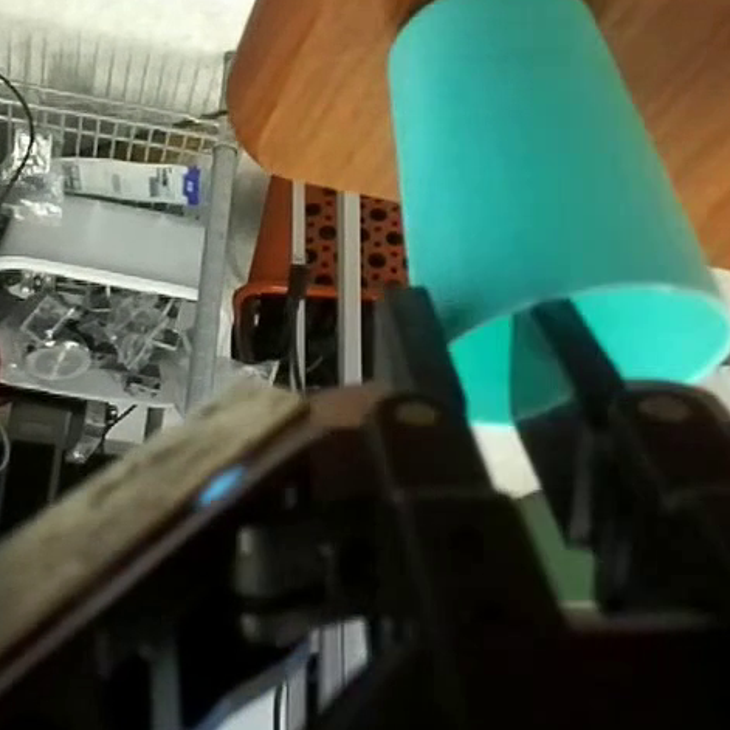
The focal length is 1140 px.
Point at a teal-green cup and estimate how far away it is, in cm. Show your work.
Pixel: (543, 214)
Endpoints: (408, 257), (654, 151)
Size in the image = √((654 - 408)² + (257 - 151)²) = 268 px
Physical size ≈ 4.2 cm
Distance = focal length × physical size / size in the image = 1140 × 4.2 / 268 = 17.9 cm
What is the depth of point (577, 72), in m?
0.183
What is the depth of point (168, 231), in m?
1.334
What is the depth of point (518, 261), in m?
0.159
